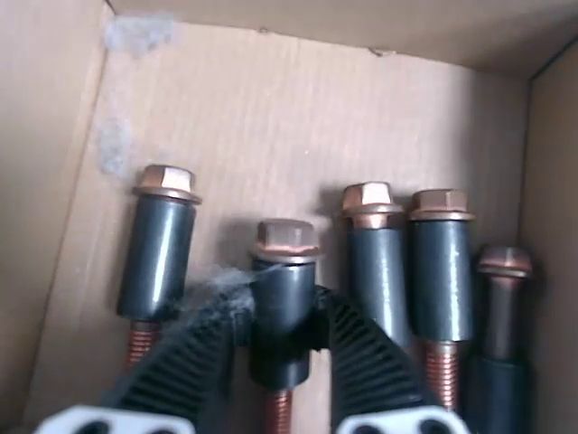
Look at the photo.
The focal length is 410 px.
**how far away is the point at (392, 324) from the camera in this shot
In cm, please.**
12.4 centimeters

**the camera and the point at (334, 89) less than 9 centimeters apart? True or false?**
false

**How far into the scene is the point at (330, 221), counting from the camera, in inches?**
5.5 inches

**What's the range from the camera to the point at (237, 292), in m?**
0.112 meters

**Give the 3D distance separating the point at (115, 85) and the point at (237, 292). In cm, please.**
9.1 centimeters

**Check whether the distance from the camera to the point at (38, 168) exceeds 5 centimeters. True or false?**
true

